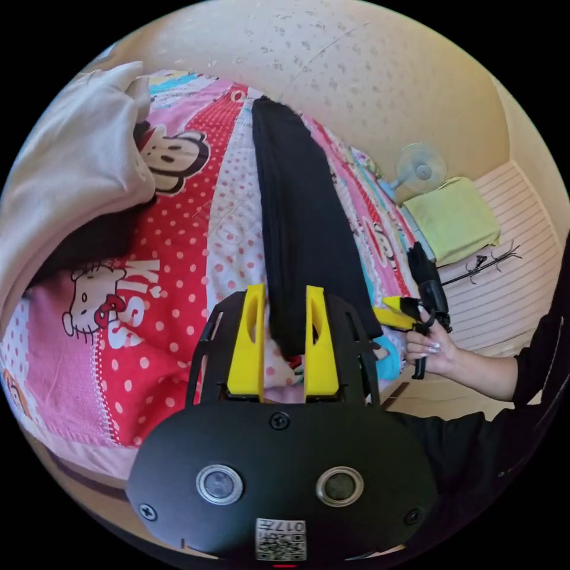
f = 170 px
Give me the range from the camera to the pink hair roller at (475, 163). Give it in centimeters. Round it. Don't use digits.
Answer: No pink hair roller in this image.
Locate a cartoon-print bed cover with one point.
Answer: (178, 285)
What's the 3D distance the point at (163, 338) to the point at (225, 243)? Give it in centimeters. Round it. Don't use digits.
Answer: Thirteen centimetres.
